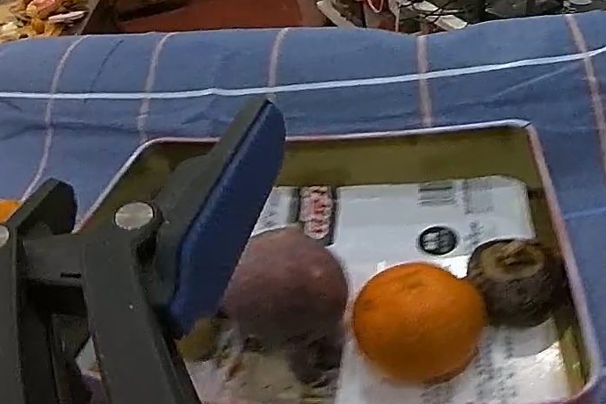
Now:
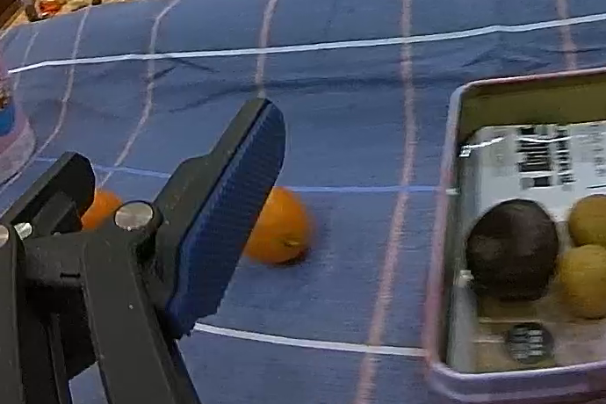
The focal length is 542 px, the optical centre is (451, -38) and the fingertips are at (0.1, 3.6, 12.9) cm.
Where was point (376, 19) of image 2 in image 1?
[129, 75]
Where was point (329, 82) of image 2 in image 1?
[90, 127]
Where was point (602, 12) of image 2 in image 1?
[307, 82]
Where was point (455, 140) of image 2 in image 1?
[110, 192]
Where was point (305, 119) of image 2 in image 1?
[74, 157]
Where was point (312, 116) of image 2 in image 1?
[78, 155]
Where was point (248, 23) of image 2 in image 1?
[47, 71]
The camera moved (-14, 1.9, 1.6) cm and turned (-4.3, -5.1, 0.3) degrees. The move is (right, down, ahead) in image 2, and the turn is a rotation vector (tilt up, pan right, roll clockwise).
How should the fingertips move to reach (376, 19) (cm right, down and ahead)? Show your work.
Same point in image 1: (129, 75)
Lens distortion: too large to triangulate
Estimated depth ≈ 31.4 cm
Right of the camera = (x - centre x) × depth / focal length = (376 - 451) × 31.4 / 542 = -4.3 cm
Down from the camera = (y - centre y) × depth / focal length = (19 - (-38)) × 31.4 / 542 = 3.3 cm
From the fingertips = (right, down, depth) - fingertips = (-4.3, 3.3, 31.4) - (0.1, 3.6, 12.9) = (-4.4, -0.3, 18.5) cm
If I closed now, would that point be between the fingertips? no
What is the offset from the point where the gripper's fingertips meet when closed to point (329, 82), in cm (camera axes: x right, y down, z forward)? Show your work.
Same point in image 1: (90, 127)
Lens distortion: too large to triangulate
Estimated depth ≈ 29.8 cm
Right of the camera ≈ -6.9 cm
Down from the camera ≈ 6.8 cm
From the fingertips = (right, down, depth) - fingertips = (-6.9, 6.8, 29.8) - (0.1, 3.6, 12.9) = (-7.0, 3.2, 16.9) cm
If I closed now, would that point be between the fingertips? no
